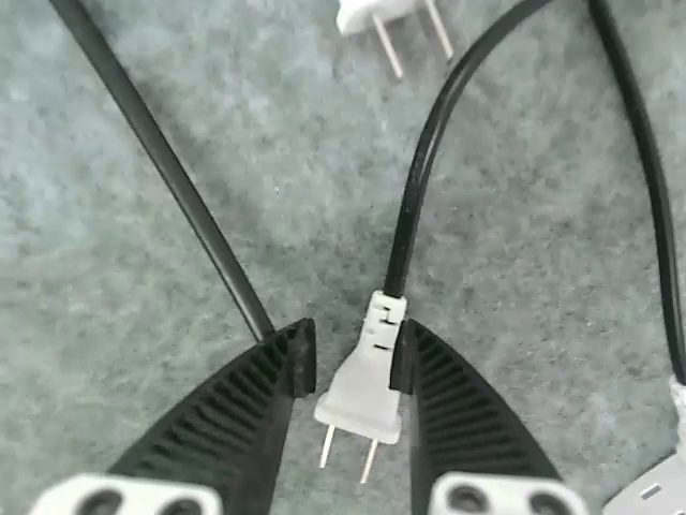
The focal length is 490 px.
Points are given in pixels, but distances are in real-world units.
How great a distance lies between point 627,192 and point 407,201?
0.238 ft

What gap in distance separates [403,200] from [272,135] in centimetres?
4.1

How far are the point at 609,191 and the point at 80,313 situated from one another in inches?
6.39

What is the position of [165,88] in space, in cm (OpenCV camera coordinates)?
(-4.4, -4.2, 12.5)

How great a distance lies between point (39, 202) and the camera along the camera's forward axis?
0.423ft

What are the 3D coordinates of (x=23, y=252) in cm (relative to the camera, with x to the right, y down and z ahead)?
(-8.5, 0.0, 13.2)

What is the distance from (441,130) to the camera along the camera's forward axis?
0.439 ft

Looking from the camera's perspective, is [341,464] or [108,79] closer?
[108,79]

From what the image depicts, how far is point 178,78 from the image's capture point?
0.125 meters

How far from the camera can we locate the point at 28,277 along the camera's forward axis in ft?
0.440

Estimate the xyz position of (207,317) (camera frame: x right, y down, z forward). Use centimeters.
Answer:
(-3.9, 1.9, 14.5)

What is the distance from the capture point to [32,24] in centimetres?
11.7

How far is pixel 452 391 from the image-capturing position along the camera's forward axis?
0.104m

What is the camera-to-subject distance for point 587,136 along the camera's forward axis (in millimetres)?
146

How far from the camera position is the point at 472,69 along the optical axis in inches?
5.14

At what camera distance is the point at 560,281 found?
15.9 centimetres

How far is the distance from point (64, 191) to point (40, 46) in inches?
1.40

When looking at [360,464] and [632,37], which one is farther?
[360,464]

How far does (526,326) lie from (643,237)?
0.047 meters

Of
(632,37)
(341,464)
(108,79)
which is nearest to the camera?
(108,79)

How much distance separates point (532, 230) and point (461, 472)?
9.1 cm

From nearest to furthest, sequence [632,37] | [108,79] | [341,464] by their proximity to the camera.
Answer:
[108,79]
[632,37]
[341,464]

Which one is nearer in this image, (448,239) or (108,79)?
(108,79)
